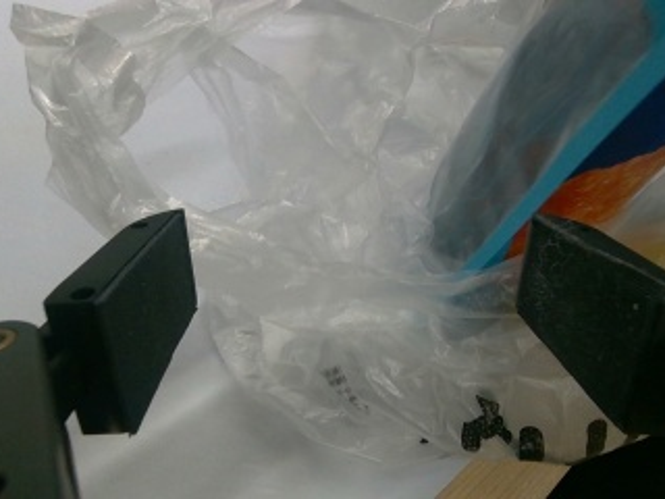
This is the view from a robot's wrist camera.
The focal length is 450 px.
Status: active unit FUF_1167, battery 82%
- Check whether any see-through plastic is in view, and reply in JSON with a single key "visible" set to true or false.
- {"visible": true}
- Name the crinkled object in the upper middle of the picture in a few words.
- a clear plastic bag
- How far is pixel <94, 408> located from the bag at <302, 258>?
- approx. 0.128 m
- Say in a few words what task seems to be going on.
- picking up or handling a plastic bag
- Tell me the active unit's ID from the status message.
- FUF_1167
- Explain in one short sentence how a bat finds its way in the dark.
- Most bats make high-pitched calls and listen for the echoes.
